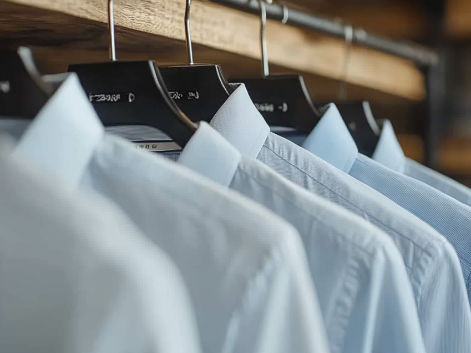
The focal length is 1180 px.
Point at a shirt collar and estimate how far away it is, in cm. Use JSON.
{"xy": [61, 132], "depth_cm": 89.5}
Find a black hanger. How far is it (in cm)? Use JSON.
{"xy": [131, 85], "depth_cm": 102.6}
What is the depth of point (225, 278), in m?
0.878
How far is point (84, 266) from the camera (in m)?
0.768
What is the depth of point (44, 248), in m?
0.791
